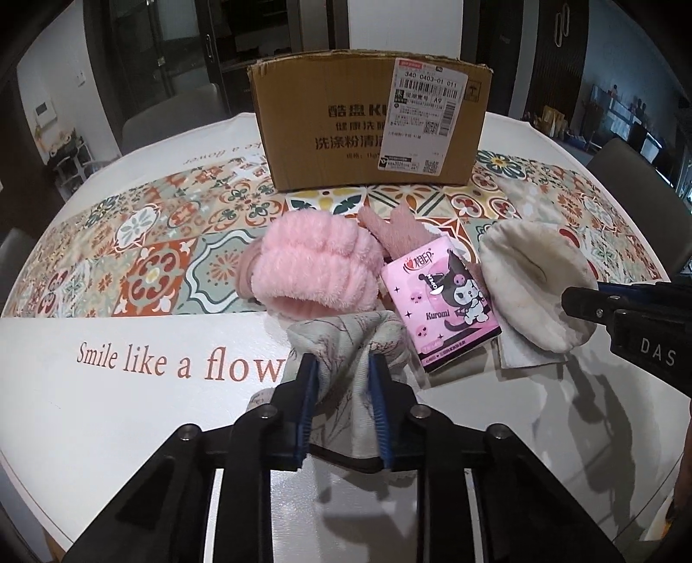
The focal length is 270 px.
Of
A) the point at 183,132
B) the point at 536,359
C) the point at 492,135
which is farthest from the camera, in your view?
the point at 183,132

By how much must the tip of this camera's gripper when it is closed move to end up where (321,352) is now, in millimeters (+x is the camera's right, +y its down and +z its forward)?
(-9, -10, -17)

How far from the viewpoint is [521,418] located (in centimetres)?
13.5

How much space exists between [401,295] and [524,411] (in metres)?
0.121

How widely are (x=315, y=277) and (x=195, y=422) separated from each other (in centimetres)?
12.7

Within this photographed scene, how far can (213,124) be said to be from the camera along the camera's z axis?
0.515 metres

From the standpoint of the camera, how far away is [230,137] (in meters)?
0.427

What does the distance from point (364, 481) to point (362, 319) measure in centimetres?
9.4

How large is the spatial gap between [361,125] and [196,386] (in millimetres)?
263

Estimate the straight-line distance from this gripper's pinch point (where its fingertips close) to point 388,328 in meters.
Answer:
0.029

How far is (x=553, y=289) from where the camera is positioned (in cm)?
13.5

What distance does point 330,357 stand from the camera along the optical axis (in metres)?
0.114

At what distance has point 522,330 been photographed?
148mm

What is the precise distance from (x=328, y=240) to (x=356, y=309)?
4.1 cm

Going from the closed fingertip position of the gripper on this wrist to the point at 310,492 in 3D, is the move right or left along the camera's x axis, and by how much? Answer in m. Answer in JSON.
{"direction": "left", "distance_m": 0.018}

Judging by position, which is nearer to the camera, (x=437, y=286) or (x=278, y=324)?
(x=437, y=286)

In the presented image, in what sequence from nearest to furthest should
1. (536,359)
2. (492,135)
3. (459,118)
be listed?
(536,359) → (459,118) → (492,135)

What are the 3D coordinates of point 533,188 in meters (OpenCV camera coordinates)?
(0.277, -0.154, 0.291)

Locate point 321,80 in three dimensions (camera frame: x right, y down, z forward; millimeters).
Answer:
(-19, -187, 177)

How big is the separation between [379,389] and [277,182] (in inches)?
9.82

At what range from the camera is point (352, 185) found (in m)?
0.283

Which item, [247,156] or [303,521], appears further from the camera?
[247,156]

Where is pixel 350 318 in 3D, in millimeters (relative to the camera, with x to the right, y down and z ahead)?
(4, 11, 130)

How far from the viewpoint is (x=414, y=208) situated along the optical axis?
0.255 meters

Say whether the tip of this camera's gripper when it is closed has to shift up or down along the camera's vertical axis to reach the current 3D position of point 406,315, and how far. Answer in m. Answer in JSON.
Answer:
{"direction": "up", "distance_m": 0.022}

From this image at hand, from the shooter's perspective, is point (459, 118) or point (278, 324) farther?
point (459, 118)

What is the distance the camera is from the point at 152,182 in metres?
0.357
